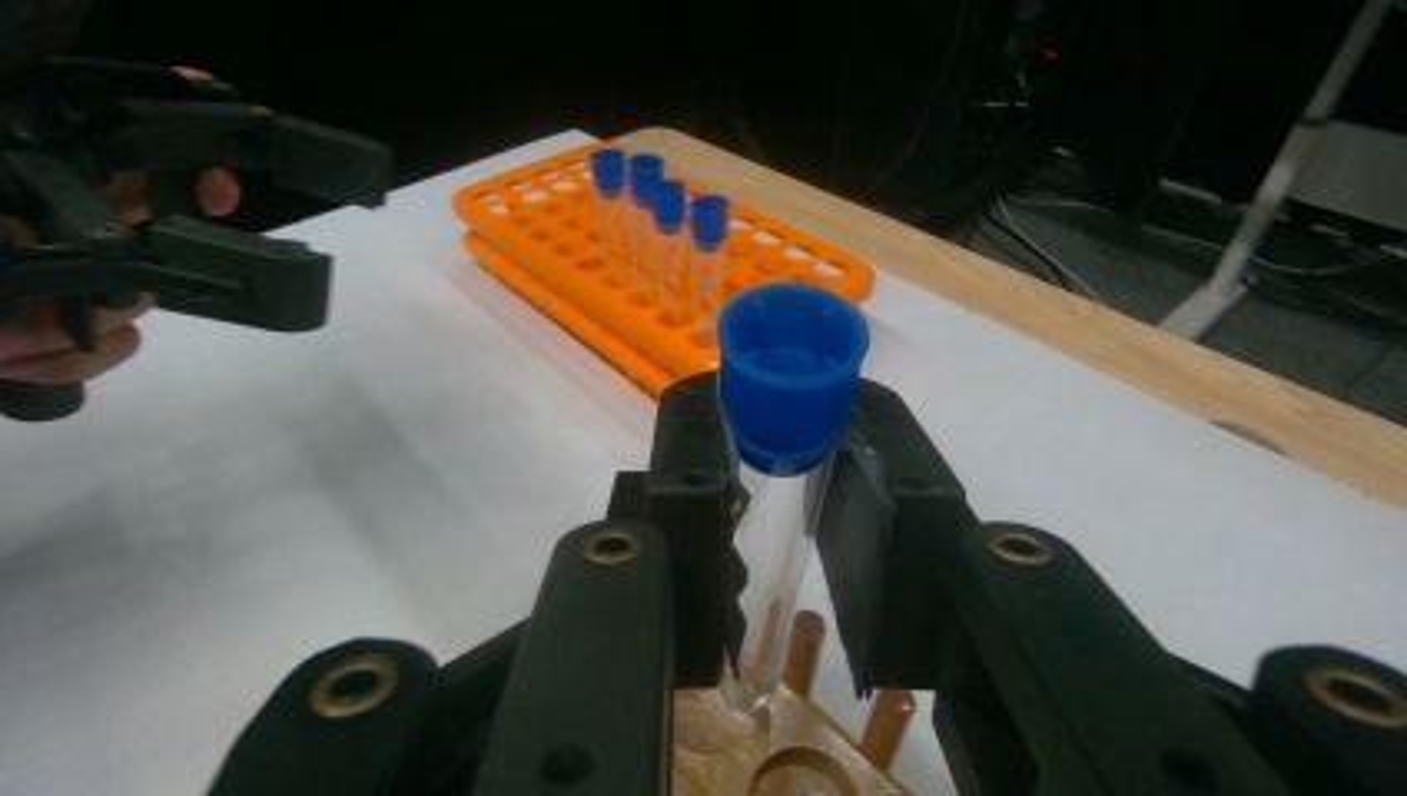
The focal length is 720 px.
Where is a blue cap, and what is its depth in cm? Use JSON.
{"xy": [794, 333], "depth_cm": 7.6}
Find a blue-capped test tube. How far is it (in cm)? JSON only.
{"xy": [608, 157], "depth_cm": 32.3}
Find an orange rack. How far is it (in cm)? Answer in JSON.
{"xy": [525, 210], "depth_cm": 43.2}
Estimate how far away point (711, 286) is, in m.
0.311
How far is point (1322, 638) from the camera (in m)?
0.269
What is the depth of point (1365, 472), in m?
0.358
